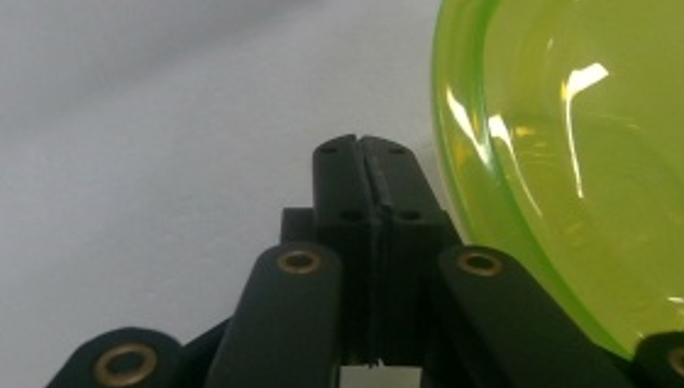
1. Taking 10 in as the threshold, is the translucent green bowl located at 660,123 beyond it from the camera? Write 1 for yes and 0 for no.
0
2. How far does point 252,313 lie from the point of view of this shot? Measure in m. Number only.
0.065
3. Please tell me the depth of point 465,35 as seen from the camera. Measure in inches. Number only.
5.4
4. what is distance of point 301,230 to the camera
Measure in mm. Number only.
89
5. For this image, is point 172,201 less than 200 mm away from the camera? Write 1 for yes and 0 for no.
1
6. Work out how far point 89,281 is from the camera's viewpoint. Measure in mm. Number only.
116
